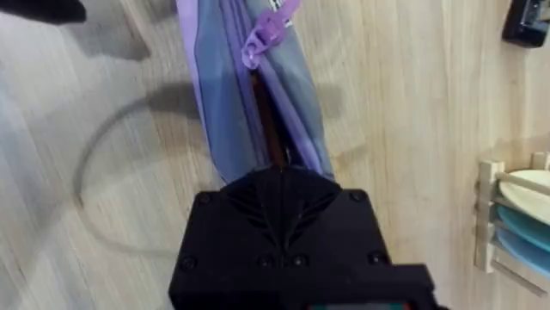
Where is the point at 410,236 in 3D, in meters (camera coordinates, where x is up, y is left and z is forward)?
(-0.092, -0.141, 0.336)

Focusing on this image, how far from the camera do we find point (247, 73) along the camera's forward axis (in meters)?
0.20

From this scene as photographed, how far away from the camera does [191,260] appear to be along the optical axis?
0.410ft

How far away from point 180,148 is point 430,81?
243 mm

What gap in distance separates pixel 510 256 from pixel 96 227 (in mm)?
421

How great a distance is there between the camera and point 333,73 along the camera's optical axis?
0.28 meters

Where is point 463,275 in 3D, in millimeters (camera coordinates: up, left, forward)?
(-145, -214, 363)

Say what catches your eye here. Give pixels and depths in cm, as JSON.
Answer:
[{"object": "wooden rack", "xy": [485, 215], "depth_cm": 33.5}]

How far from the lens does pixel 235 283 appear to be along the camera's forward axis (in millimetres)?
111

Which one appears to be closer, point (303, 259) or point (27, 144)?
point (303, 259)

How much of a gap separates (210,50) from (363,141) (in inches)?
6.71

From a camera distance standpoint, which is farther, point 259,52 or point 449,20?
point 449,20

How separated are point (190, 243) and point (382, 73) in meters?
0.23

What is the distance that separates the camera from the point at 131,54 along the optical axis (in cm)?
24.6

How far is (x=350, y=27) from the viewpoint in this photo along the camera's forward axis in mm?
277

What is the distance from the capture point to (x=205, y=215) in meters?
0.15

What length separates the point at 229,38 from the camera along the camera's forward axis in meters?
0.20

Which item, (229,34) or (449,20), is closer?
(229,34)
